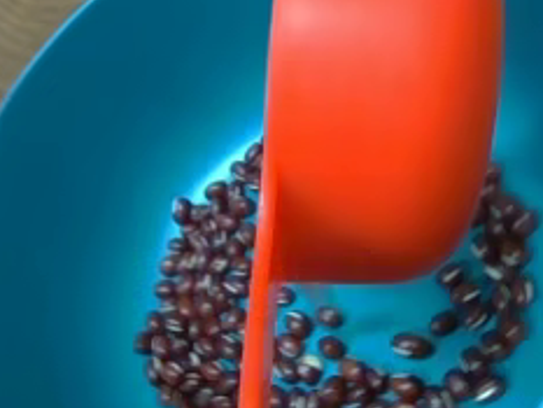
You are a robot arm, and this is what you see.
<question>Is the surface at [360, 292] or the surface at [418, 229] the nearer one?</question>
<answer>The surface at [418, 229]</answer>
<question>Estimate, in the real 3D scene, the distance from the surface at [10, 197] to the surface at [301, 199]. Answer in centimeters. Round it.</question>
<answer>Approximately 13 cm</answer>
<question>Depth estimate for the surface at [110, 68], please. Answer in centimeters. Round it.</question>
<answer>Approximately 22 cm</answer>
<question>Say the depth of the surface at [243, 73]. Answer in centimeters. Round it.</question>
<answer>Approximately 23 cm</answer>
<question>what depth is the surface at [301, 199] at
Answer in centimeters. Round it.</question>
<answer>Approximately 11 cm</answer>
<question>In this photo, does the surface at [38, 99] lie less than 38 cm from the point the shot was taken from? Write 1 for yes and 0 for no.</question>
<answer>1</answer>
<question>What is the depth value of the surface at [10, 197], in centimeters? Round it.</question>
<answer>Approximately 21 cm</answer>
